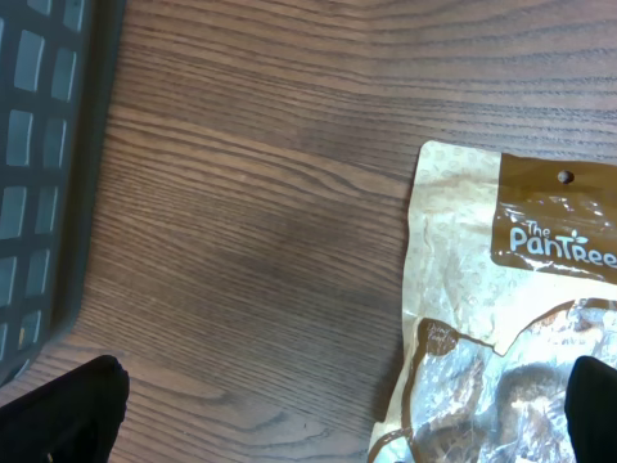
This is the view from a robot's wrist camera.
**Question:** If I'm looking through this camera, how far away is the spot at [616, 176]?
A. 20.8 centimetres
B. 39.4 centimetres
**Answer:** A

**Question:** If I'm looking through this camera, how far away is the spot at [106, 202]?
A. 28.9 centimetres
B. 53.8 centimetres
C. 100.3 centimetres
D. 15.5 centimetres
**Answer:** A

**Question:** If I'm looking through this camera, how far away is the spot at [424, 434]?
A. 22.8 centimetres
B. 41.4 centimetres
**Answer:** A

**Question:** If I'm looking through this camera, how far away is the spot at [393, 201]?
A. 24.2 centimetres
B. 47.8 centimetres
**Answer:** A

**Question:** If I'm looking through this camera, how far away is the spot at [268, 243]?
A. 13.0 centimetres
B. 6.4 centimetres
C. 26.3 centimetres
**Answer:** C

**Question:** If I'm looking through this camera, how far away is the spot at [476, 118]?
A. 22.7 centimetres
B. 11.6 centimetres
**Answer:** A

